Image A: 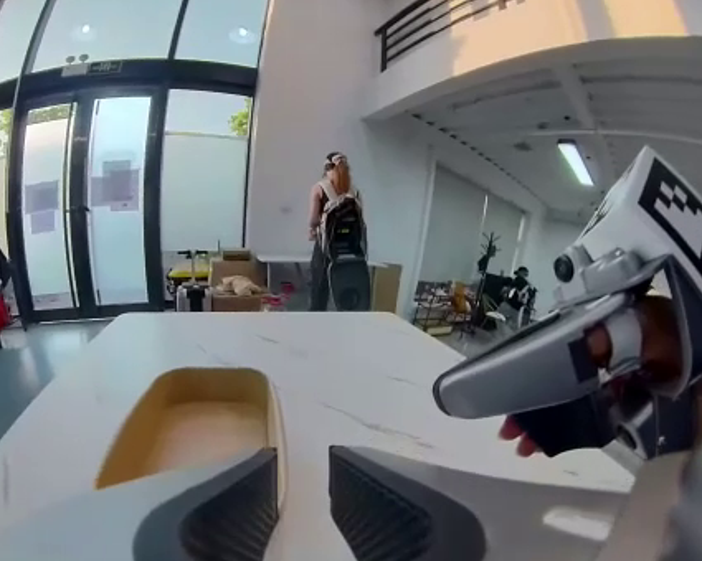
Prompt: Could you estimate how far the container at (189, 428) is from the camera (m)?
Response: around 0.17 m

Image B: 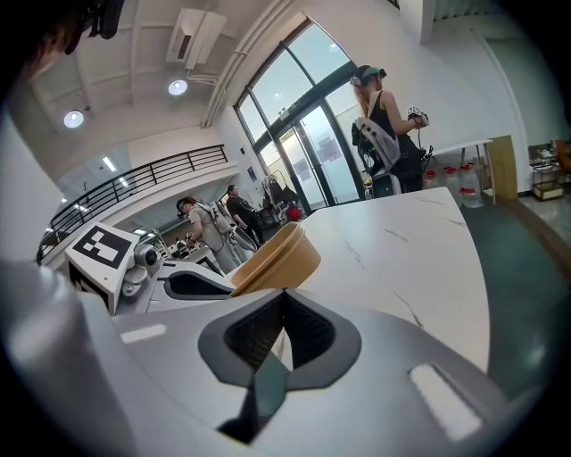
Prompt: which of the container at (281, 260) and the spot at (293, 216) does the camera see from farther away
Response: the spot at (293, 216)

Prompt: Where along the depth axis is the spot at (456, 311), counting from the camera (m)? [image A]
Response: around 4.13 m

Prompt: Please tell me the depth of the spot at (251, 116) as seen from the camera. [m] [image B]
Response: around 3.53 m

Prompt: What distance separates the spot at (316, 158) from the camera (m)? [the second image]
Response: around 3.02 m

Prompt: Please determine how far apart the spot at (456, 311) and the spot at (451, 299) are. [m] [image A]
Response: around 0.22 m

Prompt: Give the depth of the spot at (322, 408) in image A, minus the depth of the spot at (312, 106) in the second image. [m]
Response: -2.13 m

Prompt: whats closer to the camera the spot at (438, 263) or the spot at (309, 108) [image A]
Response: the spot at (309, 108)

